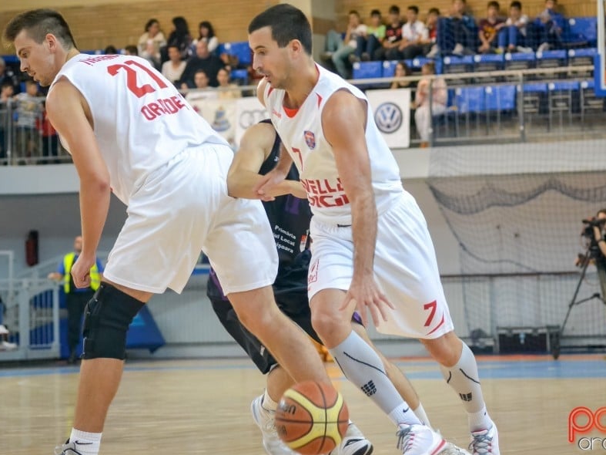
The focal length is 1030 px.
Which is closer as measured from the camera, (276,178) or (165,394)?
(276,178)

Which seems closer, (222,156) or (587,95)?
(222,156)

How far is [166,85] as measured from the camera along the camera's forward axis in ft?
16.5

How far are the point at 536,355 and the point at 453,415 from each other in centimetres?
960

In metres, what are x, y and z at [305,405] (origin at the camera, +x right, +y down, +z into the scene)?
(0.01, 0.75, 4.36)

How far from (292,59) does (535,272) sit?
14110 mm

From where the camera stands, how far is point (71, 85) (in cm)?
472

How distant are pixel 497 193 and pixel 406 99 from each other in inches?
97.7

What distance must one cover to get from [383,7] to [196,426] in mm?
16435

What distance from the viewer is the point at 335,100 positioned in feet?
15.0

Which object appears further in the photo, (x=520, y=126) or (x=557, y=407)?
(x=520, y=126)

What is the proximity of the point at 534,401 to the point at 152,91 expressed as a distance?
5.15 m

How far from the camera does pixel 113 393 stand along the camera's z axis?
15.1 feet

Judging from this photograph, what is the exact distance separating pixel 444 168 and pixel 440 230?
230cm

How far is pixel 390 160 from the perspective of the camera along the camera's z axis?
4994mm

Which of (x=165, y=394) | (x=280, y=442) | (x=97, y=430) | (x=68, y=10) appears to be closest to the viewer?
(x=97, y=430)

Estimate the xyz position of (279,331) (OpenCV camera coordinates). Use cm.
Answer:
(-11, 49, 491)

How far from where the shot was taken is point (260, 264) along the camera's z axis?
16.1ft

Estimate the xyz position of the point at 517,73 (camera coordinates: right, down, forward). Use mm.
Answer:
(3498, -2511, 16754)

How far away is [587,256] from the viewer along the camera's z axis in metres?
15.4

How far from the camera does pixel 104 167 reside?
457 cm

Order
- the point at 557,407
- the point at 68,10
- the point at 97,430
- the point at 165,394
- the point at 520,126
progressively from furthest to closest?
the point at 68,10
the point at 520,126
the point at 165,394
the point at 557,407
the point at 97,430

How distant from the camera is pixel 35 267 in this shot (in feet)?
63.7
